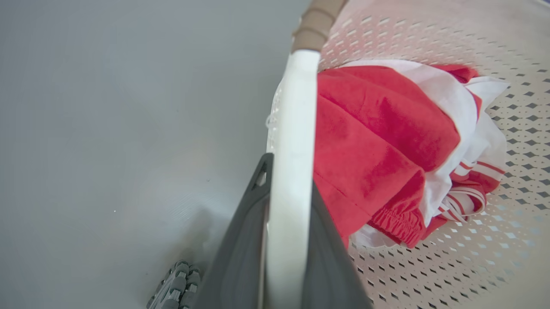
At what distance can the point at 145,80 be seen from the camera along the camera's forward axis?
0.867 feet

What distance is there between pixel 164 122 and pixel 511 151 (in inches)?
15.55

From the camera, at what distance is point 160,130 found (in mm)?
268

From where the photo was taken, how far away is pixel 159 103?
265 millimetres

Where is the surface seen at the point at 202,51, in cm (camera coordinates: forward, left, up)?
(26.5, 9.3, 12.2)

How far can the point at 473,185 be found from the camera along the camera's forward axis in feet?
0.70

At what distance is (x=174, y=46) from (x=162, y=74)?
0.04 metres

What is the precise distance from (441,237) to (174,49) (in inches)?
15.26

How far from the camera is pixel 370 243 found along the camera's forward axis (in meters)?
0.21

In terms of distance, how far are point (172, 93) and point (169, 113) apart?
2.6 cm

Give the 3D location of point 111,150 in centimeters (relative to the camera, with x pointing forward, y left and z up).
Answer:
(26.9, 21.5, -0.5)

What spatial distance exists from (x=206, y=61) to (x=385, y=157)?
0.778ft

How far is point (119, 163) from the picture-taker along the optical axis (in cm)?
27.0

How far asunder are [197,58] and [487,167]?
0.35 metres

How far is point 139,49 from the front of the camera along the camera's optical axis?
264 millimetres

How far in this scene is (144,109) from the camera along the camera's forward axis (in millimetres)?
266

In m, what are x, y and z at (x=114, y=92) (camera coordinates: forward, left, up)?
(0.267, 0.210, 0.072)

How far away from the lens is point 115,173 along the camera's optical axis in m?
0.27
